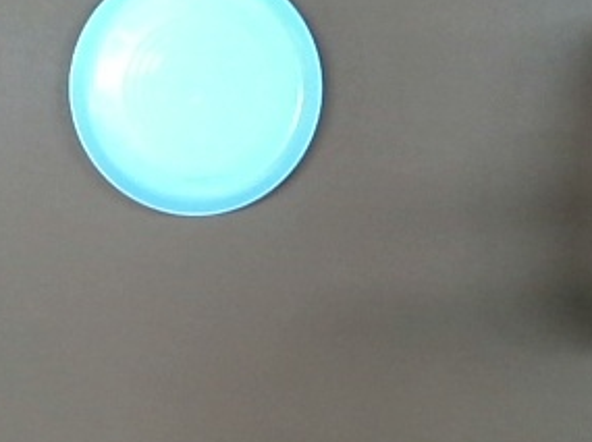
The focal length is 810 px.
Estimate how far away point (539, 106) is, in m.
0.599
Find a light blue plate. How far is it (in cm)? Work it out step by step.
Pixel: (194, 88)
Opposite edges: (69, 88), (320, 88)
Size in the image = 320 - 69 = 251 px
Actual size ≈ 18.5 cm
Depth = focal length × actual size / size in the image = 810 × 18.5 / 251 = 59.7 cm
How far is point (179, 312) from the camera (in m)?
0.630
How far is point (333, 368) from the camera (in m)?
0.630
